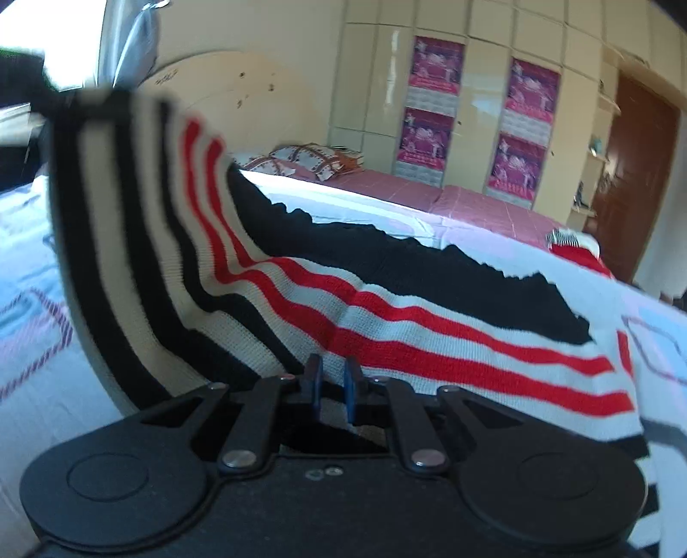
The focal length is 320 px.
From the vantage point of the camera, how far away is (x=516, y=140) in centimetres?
195.2

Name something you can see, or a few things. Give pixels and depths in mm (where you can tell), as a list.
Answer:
- patterned pillow (309, 161): 1673 mm
- brown door (635, 171)
- white cover (34, 343)
- pink sheet (472, 198)

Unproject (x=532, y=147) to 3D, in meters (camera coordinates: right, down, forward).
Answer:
(1.490, -1.108, 1.926)

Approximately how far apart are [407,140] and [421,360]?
2544 mm

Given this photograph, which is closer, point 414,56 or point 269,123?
point 269,123

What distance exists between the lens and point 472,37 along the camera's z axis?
64.93 inches

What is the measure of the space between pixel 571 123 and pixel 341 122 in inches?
74.34

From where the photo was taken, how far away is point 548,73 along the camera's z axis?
155.3cm

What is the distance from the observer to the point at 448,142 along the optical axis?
2.18m

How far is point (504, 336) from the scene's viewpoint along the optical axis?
0.634ft

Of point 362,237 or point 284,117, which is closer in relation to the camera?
point 362,237

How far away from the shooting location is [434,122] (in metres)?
2.15

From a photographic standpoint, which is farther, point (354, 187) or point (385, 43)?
point (385, 43)

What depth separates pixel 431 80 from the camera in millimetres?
1972

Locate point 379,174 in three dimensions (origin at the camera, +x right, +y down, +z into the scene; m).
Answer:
(0.276, -0.763, 1.950)

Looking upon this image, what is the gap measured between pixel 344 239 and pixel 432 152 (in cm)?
237.2

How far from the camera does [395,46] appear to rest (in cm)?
191.5

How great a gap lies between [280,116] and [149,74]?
3.218ft
